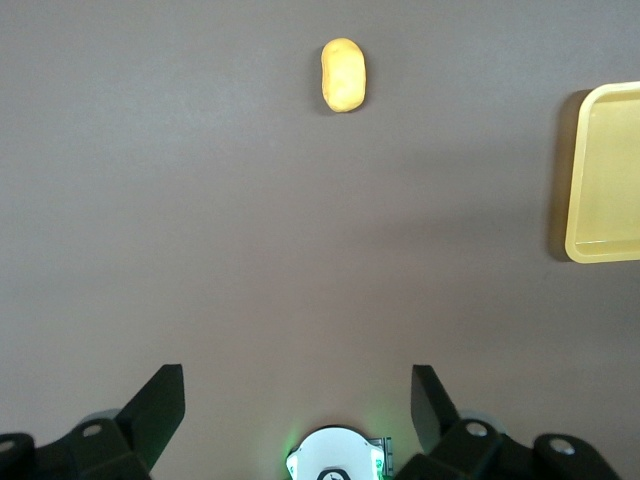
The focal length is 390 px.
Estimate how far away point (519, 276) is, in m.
0.619
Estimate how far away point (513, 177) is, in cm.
57.7
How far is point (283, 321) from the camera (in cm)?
65.2
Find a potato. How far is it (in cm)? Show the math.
Location: (343, 75)
Edge pixels: (342, 38), (345, 112)
Size in pixels = √((345 - 342)² + (112 - 38)²) = 74 px
True size ≈ 9.2 cm
Distance = focal length · true size / size in pixels = 390 · 9.2 / 74 = 48.5 cm
